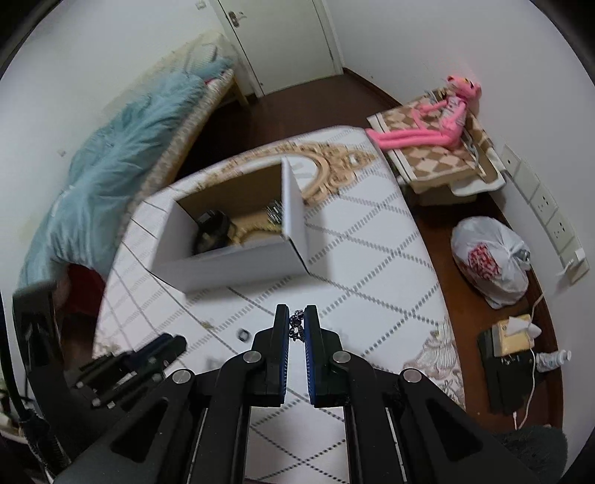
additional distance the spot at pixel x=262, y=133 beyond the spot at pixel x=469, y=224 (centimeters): 85.5
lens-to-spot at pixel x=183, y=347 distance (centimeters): 17.9
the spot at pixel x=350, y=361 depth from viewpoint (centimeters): 7.5
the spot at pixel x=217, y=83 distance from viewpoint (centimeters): 118.0
